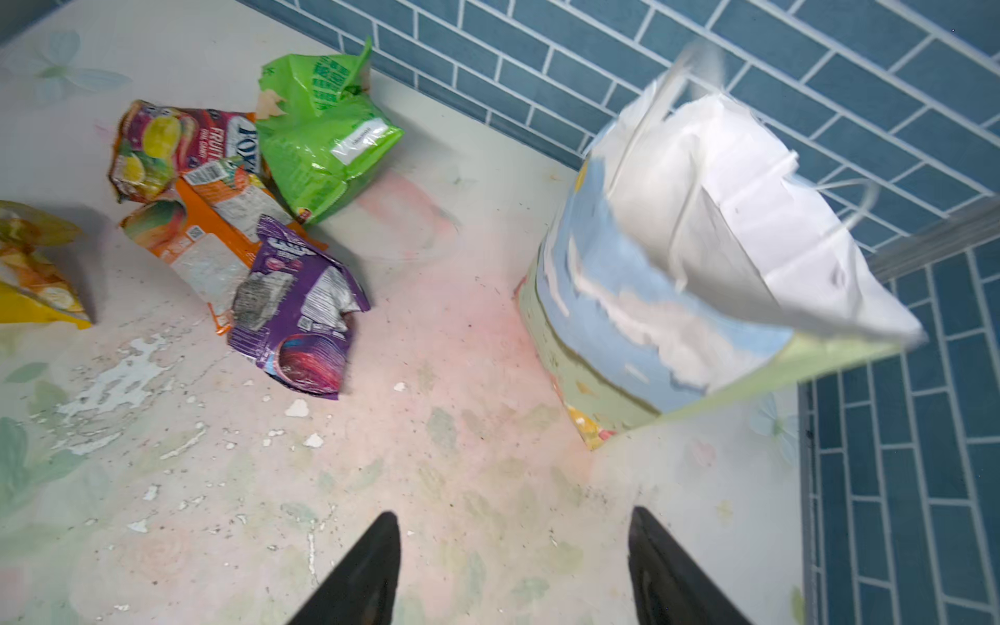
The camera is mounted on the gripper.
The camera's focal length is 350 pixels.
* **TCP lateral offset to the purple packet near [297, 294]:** 0.21 m to the left
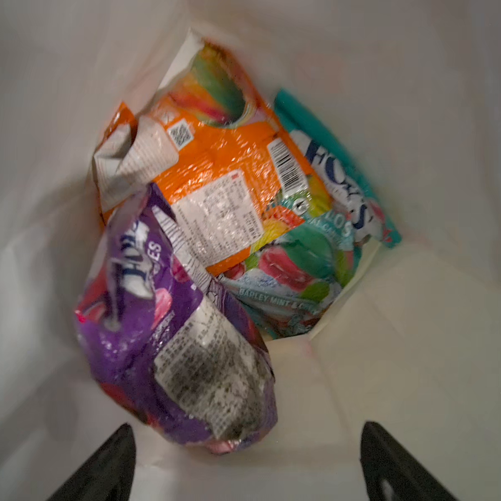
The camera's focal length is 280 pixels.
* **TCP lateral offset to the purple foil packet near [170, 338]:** 0.03 m to the left
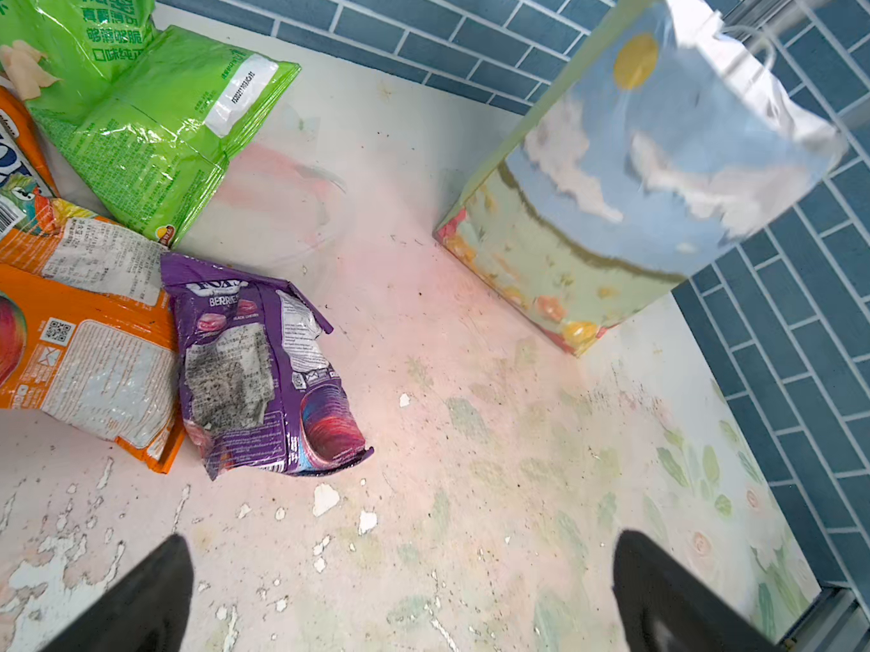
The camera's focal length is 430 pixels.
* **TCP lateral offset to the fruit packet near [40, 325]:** 0.19 m to the left
